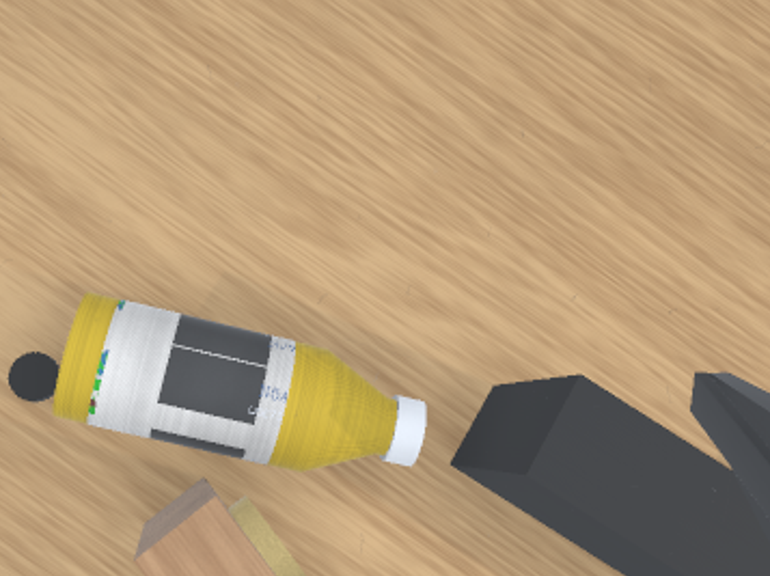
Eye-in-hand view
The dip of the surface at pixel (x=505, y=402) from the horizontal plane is 90°.
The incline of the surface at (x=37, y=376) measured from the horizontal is 0°.
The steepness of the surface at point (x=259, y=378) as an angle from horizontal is 14°.
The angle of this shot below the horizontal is 76°.
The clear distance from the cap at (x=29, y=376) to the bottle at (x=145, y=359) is 4 mm.
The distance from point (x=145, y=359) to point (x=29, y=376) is 69 mm.
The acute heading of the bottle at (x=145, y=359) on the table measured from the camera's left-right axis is 12°.
